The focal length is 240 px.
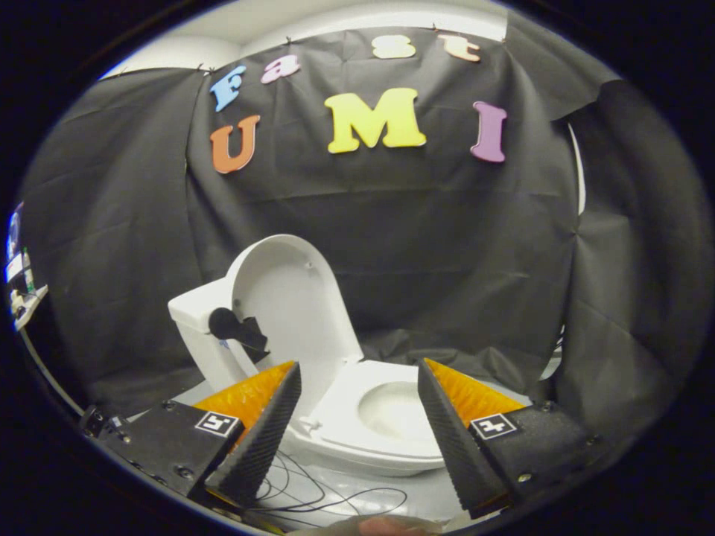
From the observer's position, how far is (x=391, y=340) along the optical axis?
3.948 feet

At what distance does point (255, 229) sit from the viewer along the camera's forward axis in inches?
42.57

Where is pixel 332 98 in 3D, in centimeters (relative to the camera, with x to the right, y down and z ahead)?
(-11.1, -79.7, 73.4)

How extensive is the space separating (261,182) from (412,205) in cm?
68.7

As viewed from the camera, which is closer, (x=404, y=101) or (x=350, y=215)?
(x=404, y=101)

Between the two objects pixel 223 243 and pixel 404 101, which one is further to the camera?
pixel 223 243

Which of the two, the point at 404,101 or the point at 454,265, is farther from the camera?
the point at 454,265

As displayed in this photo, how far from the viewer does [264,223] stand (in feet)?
3.522

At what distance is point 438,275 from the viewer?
40.82 inches

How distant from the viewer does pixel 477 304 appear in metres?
1.011

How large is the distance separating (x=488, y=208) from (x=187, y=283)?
4.866 feet

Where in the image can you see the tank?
(199, 327)

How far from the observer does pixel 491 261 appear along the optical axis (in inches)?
36.76

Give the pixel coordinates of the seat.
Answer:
(359,439)

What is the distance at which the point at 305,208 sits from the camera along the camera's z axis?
1.015 meters

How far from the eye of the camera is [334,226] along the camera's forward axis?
40.58 inches

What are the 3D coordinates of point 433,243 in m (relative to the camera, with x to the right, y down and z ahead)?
(0.320, -0.119, 0.981)

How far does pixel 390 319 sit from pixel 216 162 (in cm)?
128.2

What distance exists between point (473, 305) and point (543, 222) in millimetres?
543
